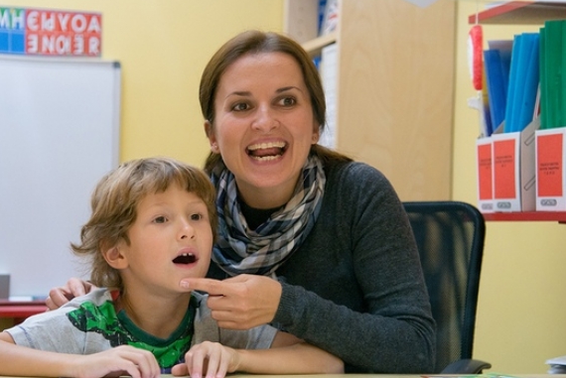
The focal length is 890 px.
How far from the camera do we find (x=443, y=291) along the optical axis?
2057mm

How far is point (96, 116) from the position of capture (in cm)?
379

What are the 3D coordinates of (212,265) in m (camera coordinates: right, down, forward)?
(-0.14, 0.15, 1.77)

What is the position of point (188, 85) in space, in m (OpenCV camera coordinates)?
(-0.42, -0.46, 3.93)

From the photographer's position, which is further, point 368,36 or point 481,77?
point 368,36

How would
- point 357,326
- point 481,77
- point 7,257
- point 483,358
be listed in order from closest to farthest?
point 357,326, point 481,77, point 483,358, point 7,257

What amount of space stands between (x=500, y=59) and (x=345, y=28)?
93 centimetres

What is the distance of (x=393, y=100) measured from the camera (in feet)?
9.78

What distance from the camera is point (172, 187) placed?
1535 millimetres

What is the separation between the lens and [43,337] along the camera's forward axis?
138 cm

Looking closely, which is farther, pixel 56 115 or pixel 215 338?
pixel 56 115

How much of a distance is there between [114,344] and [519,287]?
4.93ft

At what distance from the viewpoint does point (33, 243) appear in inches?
146

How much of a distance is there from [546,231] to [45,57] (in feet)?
7.44

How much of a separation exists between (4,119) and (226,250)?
2.25 metres

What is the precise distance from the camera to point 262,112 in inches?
66.2

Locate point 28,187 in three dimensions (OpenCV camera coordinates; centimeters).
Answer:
(-108, -1, 372)

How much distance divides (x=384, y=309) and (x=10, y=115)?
8.42 feet

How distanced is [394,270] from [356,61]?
4.90ft

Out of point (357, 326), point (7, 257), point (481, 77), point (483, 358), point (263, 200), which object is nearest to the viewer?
point (357, 326)

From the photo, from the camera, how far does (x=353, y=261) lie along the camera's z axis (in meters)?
1.67

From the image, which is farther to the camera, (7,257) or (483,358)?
(7,257)

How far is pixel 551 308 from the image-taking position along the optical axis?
243 cm
